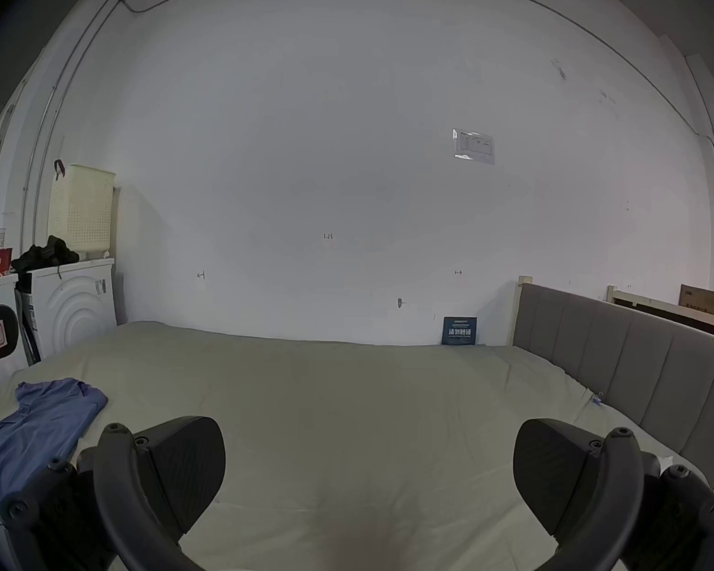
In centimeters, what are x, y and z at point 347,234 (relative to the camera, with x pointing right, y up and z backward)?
(-4.2, 22.5, -113.8)

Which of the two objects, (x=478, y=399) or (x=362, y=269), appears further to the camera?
(x=362, y=269)

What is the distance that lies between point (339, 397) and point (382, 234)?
72.9cm

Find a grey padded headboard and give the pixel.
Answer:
(638,363)

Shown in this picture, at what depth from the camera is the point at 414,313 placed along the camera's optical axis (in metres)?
1.18

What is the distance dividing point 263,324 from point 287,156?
79.8 centimetres

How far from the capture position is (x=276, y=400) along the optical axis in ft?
2.06

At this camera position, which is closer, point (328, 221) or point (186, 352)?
point (186, 352)

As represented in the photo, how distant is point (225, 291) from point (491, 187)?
1.39 metres

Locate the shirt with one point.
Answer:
(44, 422)

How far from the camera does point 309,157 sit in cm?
109.6

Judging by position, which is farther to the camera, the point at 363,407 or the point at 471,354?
the point at 471,354

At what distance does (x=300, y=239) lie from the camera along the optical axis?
1.14 metres

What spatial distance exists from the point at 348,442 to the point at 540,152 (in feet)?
5.23

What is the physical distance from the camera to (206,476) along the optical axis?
6.3 cm

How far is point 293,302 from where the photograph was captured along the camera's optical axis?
1.17m

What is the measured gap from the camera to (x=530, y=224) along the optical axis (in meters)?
1.12

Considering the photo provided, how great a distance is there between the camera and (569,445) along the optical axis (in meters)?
0.05

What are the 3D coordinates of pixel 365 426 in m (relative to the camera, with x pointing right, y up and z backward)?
(0.017, -0.328, -0.548)
